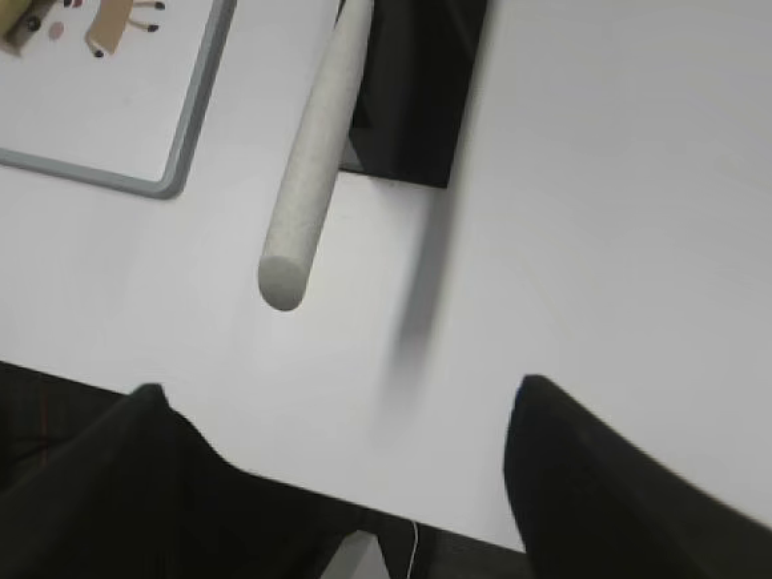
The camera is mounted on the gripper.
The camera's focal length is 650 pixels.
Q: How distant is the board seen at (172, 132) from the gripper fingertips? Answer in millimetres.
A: 329 mm
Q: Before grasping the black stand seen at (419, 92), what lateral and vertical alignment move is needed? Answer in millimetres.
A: right 51 mm, then up 22 mm
